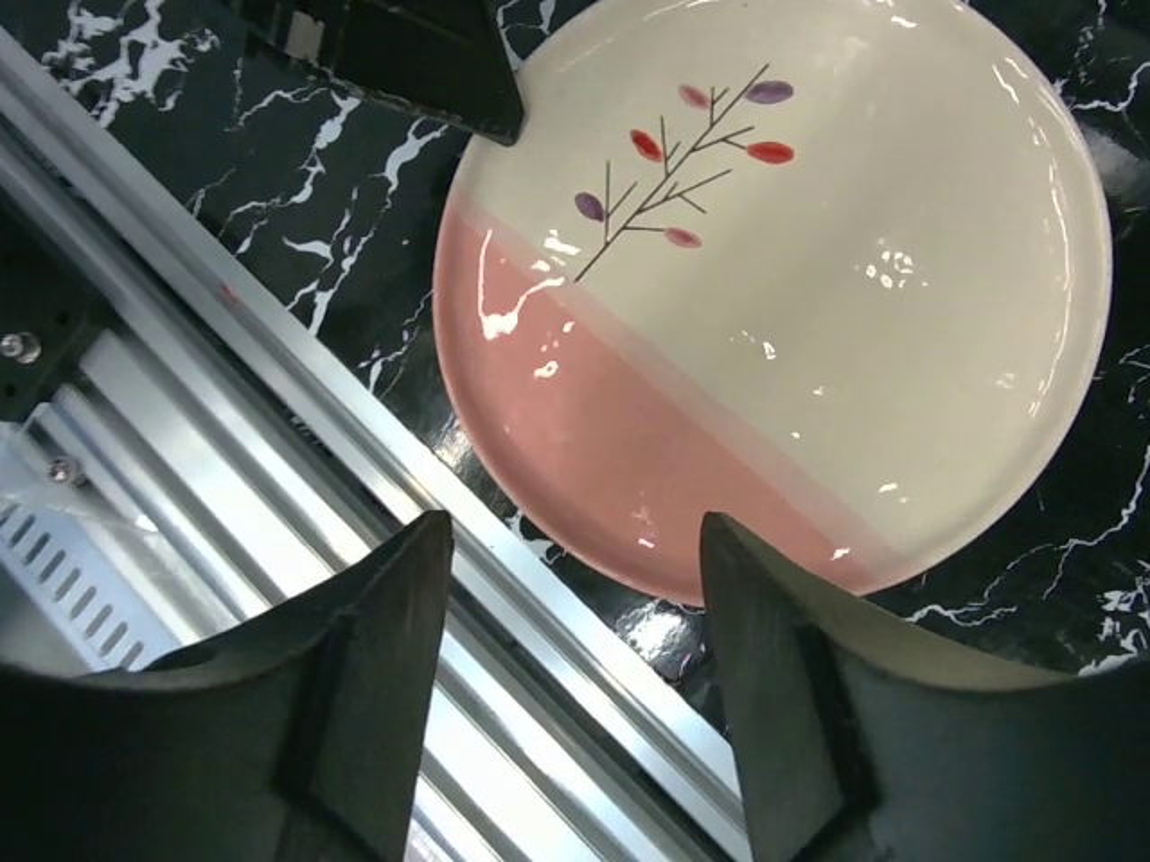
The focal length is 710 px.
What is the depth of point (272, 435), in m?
0.28
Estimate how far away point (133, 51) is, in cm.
29.7
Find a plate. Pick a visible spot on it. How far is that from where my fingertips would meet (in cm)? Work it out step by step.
Where the fingertips would meet: pixel (573, 530), depth ≈ 14.9 cm
Plate: pixel (777, 277), depth ≈ 23.2 cm
Ahead = object depth - fingertip depth = 23.2 - 14.9 = 8.3 cm
Right of the fingertips ≈ 6.6 cm
Down from the fingertips ≈ -7.3 cm
Straight-line distance = √(ahead² + right² + down²) = √(8.3² + 6.6² + (-7.3)²) = 12.9 cm
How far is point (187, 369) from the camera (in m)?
0.29
